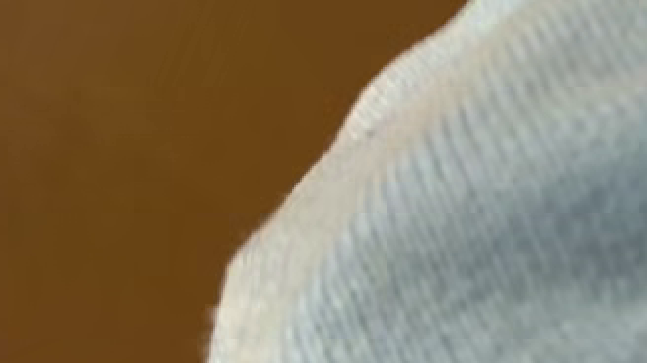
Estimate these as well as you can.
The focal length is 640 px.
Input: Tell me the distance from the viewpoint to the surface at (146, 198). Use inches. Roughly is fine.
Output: Depth: 14 in.
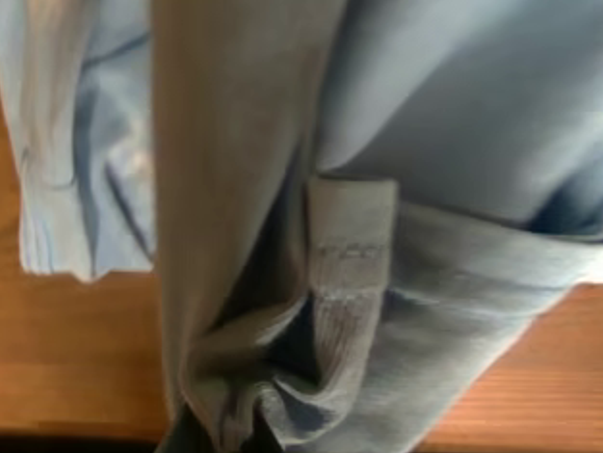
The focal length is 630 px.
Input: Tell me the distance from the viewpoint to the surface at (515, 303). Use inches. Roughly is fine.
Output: Depth: 8 in.
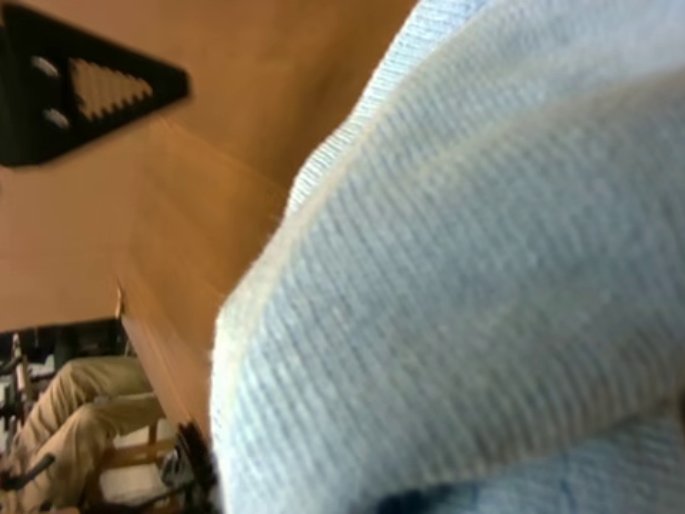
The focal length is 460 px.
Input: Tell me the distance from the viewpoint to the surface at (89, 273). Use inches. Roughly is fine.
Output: Depth: 34 in.
